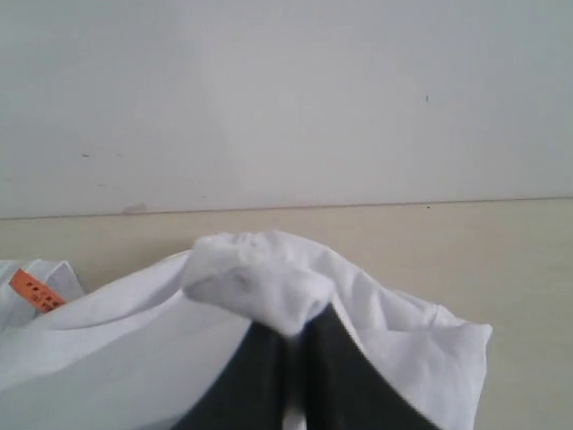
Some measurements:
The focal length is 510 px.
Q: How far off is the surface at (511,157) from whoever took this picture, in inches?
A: 12.9 inches.
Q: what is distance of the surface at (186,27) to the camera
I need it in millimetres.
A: 267 millimetres.
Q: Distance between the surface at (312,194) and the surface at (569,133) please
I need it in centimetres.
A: 16.6 centimetres.
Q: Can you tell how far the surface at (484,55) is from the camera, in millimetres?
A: 270 millimetres.
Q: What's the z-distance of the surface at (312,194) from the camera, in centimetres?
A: 36.8 centimetres.
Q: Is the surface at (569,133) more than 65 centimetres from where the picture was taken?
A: No.
